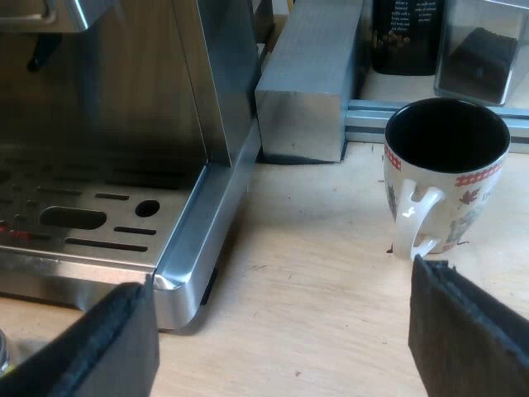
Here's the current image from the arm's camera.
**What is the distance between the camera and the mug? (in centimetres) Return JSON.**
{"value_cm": 34.3}

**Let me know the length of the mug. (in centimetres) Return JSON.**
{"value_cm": 11.4}

